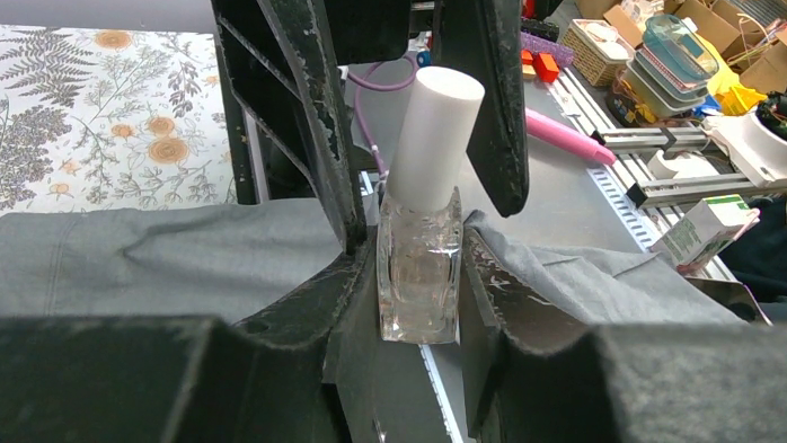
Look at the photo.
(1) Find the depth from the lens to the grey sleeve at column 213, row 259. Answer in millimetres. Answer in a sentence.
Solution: The grey sleeve at column 213, row 259 has a depth from the camera of 416 mm.
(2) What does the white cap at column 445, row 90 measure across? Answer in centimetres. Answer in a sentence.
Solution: The white cap at column 445, row 90 measures 1.5 cm across.
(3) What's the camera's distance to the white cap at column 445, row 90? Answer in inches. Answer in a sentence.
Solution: The camera sees the white cap at column 445, row 90 at a depth of 4.0 in.
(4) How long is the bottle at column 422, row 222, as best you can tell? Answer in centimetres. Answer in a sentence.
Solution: In real life, the bottle at column 422, row 222 is about 6.9 cm long.
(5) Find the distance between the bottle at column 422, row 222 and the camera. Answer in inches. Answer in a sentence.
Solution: The distance from the camera to the bottle at column 422, row 222 is 4.6 in.
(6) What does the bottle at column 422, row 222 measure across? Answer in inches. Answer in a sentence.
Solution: The bottle at column 422, row 222 is approximately 0.7 in in width.
